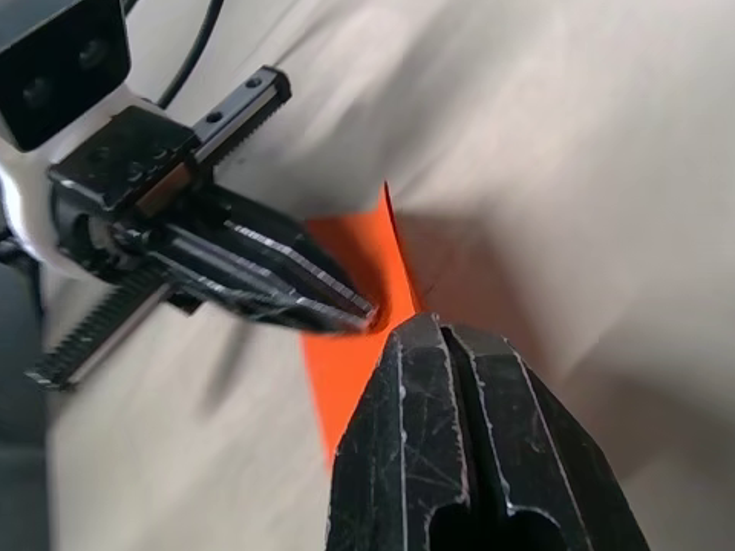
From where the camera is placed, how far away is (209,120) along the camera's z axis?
0.186m

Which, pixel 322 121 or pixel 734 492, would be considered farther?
pixel 322 121

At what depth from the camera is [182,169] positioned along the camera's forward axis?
169 mm

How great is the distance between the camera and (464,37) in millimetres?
177

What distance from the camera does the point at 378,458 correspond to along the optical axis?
6.4 centimetres

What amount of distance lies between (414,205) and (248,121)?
61 mm

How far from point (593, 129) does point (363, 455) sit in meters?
0.099

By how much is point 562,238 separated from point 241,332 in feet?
0.370

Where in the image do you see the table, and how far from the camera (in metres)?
(242, 438), 0.175 metres

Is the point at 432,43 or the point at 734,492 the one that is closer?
the point at 734,492

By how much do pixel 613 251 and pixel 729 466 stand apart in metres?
0.045

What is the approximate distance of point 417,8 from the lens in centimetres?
20.1

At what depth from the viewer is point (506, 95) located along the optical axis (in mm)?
156

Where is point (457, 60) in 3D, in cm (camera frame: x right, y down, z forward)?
(2.7, -6.4, 17.6)

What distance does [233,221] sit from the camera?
0.169 metres

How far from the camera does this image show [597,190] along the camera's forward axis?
12.5 cm

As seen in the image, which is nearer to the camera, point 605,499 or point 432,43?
point 605,499

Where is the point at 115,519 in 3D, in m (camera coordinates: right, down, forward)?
(-0.082, 0.080, 0.201)
